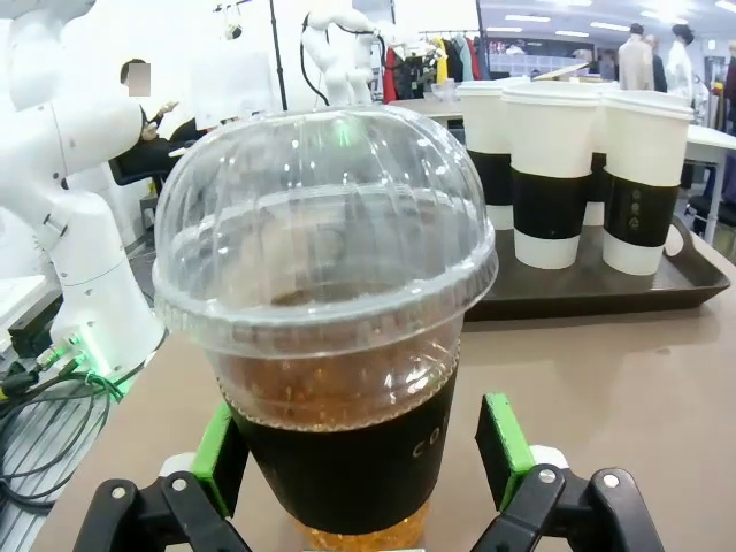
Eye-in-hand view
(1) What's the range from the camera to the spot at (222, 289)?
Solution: Approximately 7.6 cm.
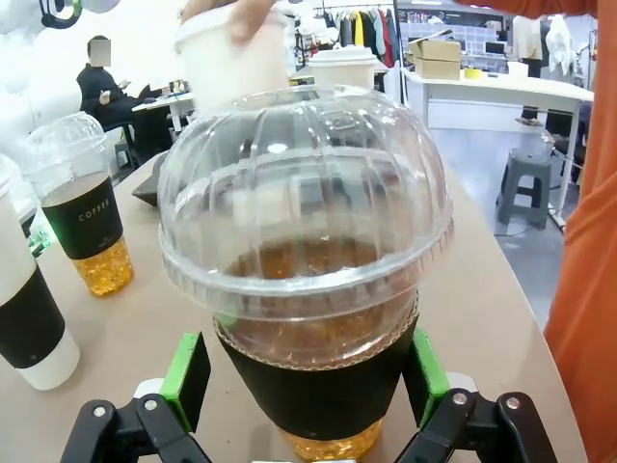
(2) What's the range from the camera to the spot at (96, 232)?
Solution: Approximately 27.6 cm.
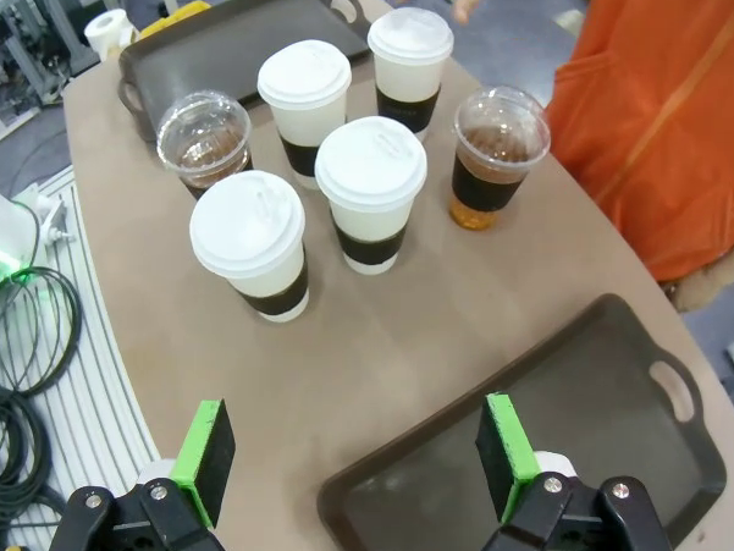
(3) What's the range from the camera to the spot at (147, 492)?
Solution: Approximately 8.5 cm.
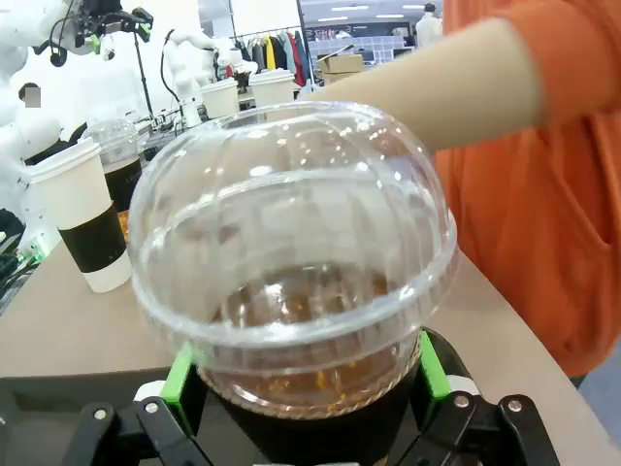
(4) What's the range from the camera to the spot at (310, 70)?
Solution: Approximately 414.7 cm.
